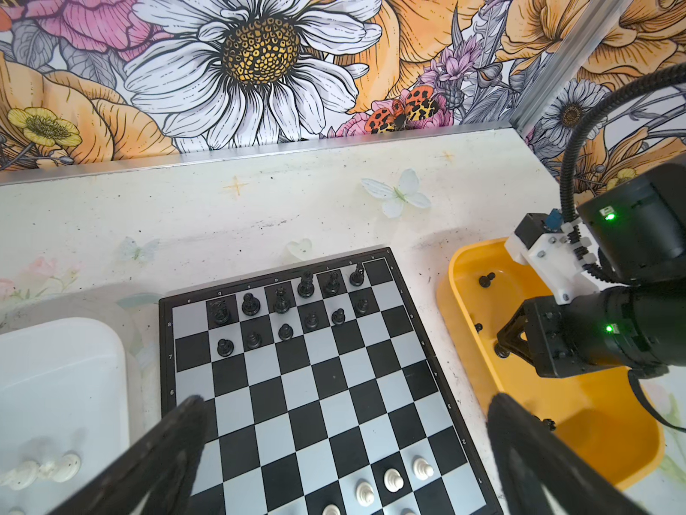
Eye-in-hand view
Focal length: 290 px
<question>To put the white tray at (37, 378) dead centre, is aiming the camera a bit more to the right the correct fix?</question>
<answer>no</answer>
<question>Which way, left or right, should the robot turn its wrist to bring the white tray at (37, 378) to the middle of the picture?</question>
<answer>left</answer>
